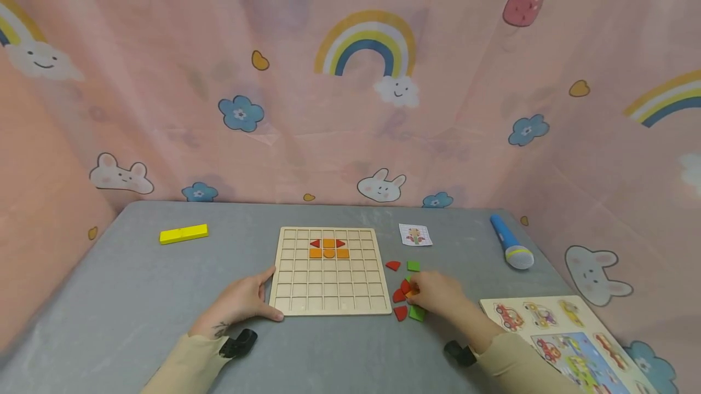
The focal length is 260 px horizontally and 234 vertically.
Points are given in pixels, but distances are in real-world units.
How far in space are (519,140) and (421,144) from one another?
0.223m

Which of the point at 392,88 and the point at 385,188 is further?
the point at 385,188

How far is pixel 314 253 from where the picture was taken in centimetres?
57.4

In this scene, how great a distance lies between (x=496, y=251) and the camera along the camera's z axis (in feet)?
2.052

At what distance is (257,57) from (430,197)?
1.793ft

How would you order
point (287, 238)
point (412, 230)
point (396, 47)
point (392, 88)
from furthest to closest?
point (412, 230) > point (287, 238) > point (392, 88) > point (396, 47)

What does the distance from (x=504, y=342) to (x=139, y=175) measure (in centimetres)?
77.9

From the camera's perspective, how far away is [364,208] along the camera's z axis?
71.4 centimetres

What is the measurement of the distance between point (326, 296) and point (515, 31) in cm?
62.5

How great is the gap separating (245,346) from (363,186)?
0.448 metres

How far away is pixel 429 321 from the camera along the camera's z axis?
475mm

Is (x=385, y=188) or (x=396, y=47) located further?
(x=385, y=188)

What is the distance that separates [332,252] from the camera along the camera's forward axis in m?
0.579

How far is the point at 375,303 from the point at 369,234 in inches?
7.20

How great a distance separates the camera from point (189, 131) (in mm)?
540

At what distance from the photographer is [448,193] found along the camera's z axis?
71.9 centimetres

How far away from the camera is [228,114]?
20.40 inches

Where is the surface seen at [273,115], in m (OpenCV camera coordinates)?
(-0.134, -0.180, 0.530)

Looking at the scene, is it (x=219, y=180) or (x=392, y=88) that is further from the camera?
(x=219, y=180)

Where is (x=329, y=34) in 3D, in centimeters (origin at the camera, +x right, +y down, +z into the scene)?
(-1.8, -30.0, 44.1)

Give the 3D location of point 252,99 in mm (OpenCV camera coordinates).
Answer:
(-167, -206, 501)

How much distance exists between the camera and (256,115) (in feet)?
1.712

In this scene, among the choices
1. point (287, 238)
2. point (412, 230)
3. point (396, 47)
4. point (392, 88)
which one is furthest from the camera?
point (412, 230)
